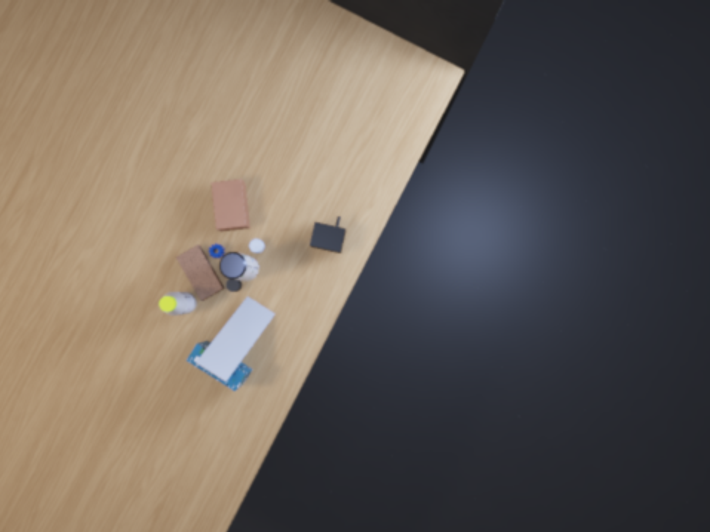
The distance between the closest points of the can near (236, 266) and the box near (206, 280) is 3.5 cm.
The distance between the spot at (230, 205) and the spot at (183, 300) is 21.6 cm.
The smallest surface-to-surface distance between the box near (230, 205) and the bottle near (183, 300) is 14.6 cm.
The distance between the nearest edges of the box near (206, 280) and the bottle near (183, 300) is 1.2 cm.
